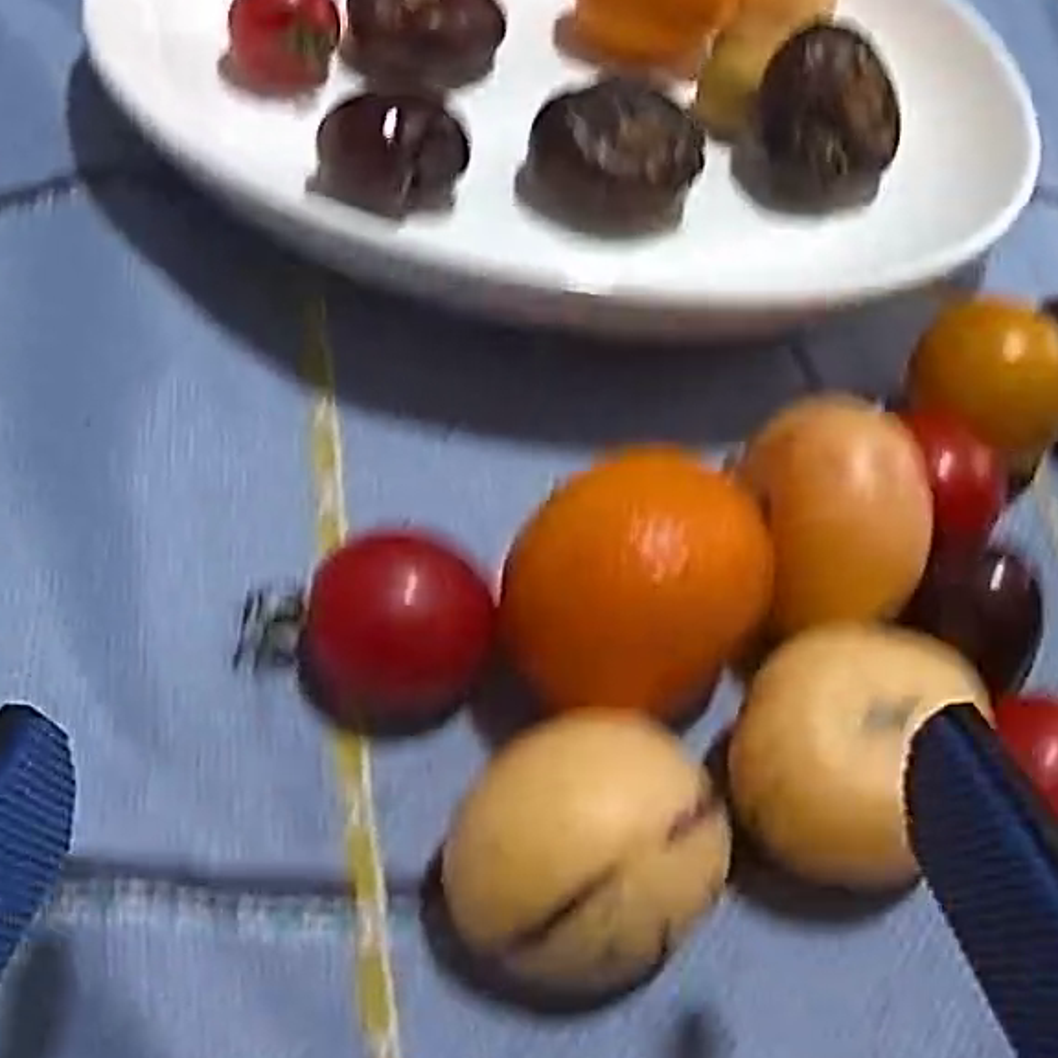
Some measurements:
Q1. Does the large orange fruit @ (641, 580) stretch wider than 2 cm? Return a boolean.
A1. True

Q2. Tell me how far into the scene the large orange fruit @ (641, 580) sits, measured from the camera. [centimetres]
A2. Its depth is about 16.3 cm.

Q3. What width must the gripper clear to close on the red tomato @ (394, 646) (centimetres)?
A3. I'd put it at 2.9 cm.

Q4. Work out how far the red tomato @ (394, 646) is from the camera's viewpoint. [centimetres]
A4. Approximately 17.0 cm.

Q5. How much is the distance from the red tomato @ (394, 646) to the large orange fruit @ (641, 580) (centimetres)?
A5. Just about 3.9 cm.

